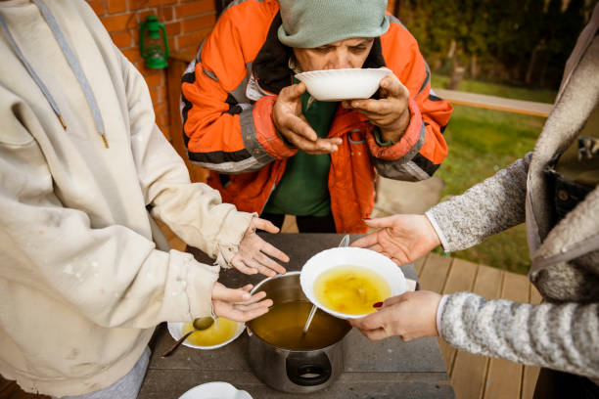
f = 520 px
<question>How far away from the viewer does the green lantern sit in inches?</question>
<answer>87.0</answer>
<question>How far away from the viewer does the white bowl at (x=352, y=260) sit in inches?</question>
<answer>44.7</answer>
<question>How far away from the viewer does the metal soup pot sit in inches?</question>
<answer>39.5</answer>
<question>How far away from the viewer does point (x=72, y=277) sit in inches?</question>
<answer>34.4</answer>
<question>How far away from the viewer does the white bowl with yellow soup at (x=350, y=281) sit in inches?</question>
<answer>43.2</answer>
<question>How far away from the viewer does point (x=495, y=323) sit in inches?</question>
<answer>33.9</answer>
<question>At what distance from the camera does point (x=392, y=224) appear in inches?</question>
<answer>49.5</answer>
